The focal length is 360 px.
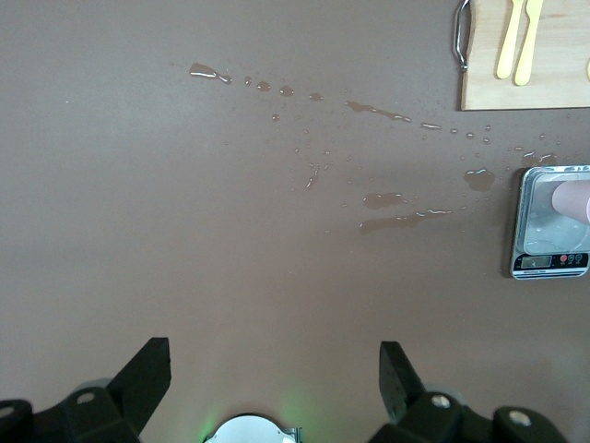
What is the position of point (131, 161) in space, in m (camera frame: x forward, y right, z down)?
(0.573, -0.268, -0.102)

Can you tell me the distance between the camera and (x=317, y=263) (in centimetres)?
63.7

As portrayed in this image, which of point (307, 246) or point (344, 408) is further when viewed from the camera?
point (344, 408)

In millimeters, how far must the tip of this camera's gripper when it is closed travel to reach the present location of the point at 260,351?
540

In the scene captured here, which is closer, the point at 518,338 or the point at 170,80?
the point at 170,80

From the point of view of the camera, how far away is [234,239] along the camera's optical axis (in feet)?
2.024

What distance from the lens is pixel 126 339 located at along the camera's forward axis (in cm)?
64.9

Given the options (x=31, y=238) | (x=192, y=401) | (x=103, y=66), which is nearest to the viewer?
(x=103, y=66)

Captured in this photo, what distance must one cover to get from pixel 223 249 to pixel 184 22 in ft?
1.173

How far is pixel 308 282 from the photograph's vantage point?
64.5cm

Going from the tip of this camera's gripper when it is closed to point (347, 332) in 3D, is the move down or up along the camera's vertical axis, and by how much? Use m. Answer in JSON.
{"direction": "down", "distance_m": 0.140}

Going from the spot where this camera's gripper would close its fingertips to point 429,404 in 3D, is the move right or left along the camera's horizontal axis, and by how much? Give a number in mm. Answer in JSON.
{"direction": "right", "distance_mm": 49}

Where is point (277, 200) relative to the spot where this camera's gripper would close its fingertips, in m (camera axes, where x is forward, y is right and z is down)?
(0.440, -0.023, -0.104)

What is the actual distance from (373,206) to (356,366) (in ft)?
1.041

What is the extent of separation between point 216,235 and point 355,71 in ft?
1.150

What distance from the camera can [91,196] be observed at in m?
0.582

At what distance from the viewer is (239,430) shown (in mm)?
679

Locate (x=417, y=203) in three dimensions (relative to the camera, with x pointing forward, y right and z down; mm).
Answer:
(620, 207, -38)

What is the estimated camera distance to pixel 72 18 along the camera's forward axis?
20.31 inches

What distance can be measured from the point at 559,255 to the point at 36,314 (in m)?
0.926

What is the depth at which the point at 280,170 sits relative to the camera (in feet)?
1.941

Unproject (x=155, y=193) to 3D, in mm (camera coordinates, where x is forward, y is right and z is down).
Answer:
(588, -235, -53)

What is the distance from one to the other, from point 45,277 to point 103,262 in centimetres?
10.4

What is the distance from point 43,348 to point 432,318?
72.0 centimetres

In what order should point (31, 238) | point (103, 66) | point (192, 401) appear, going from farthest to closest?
point (192, 401) → point (31, 238) → point (103, 66)

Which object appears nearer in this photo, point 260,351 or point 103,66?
point 103,66

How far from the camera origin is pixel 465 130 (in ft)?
1.940
